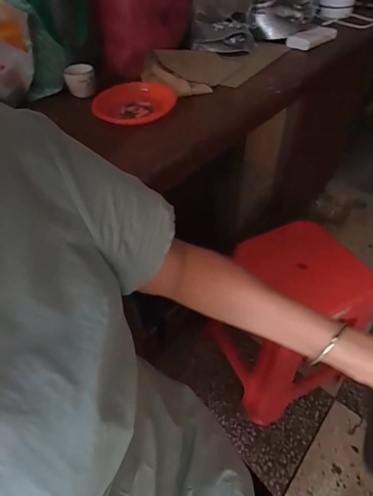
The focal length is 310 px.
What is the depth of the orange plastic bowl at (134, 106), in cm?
66.9
